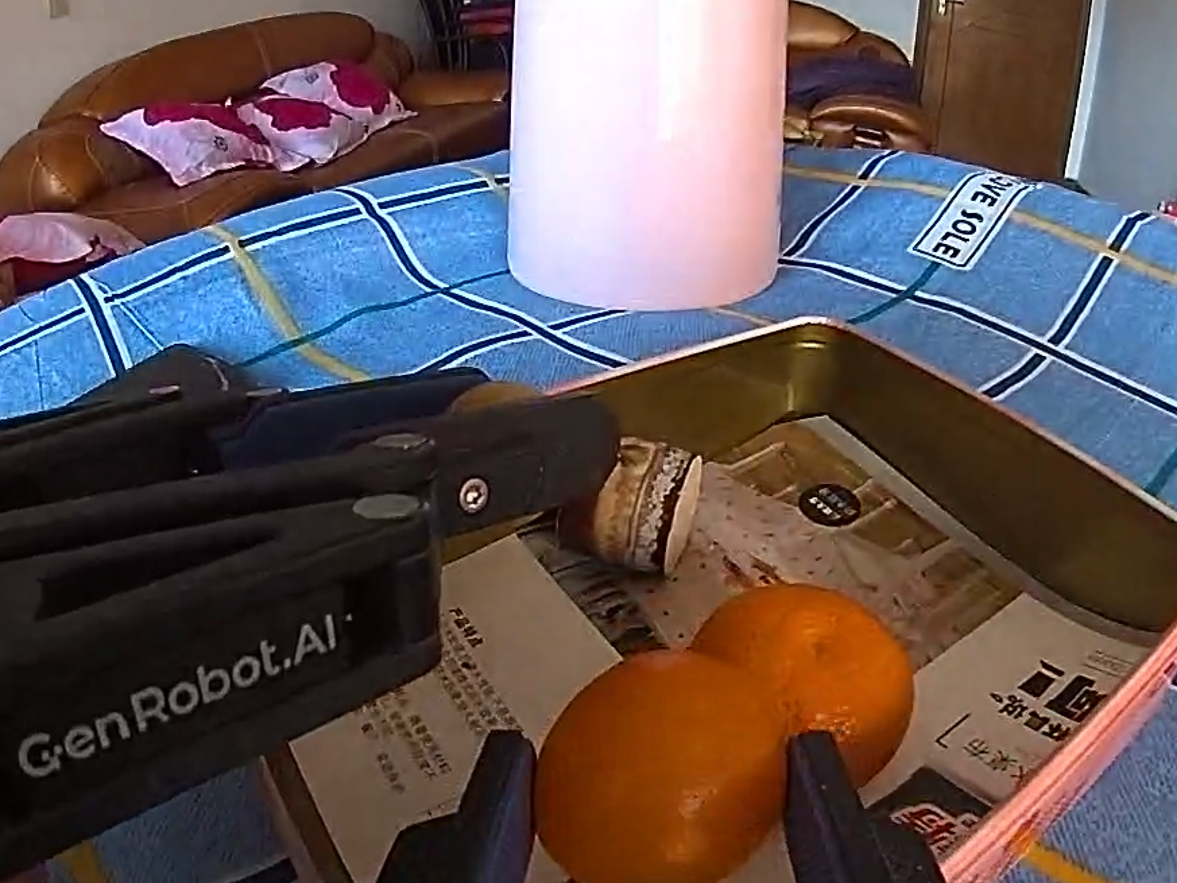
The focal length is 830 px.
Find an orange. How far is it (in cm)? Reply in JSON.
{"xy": [841, 673], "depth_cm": 15.2}
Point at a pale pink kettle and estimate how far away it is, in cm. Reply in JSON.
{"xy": [646, 95], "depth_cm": 31.2}
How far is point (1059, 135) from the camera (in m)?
3.581
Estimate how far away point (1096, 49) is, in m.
3.224
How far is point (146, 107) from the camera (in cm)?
182.7
